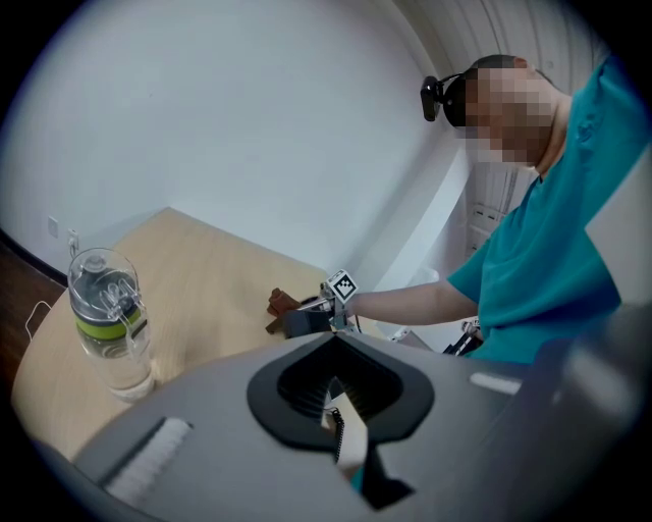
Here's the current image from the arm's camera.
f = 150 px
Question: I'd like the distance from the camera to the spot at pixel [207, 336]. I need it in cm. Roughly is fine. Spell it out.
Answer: twenty-two centimetres

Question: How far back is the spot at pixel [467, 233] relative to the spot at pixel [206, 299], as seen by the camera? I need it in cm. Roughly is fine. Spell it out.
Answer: two hundred forty-two centimetres

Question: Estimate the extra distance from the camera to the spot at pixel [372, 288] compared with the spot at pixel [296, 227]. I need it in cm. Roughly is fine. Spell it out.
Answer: thirty-two centimetres

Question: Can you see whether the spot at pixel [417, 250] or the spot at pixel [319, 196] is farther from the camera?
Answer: the spot at pixel [417, 250]

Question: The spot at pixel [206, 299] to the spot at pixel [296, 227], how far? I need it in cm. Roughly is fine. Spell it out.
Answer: sixty-three centimetres

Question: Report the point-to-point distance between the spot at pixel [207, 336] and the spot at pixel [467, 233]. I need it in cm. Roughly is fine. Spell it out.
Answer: four hundred twenty centimetres

